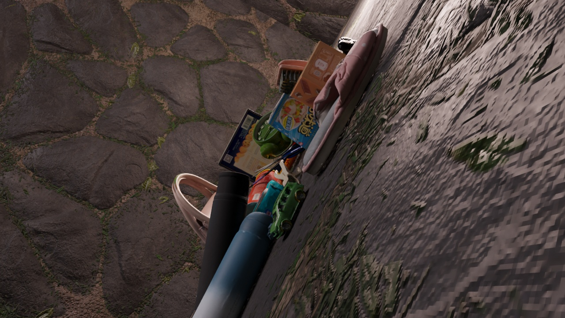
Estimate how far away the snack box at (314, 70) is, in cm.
76.9
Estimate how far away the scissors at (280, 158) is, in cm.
99.0
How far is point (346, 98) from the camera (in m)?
0.60
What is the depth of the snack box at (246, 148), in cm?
114.3
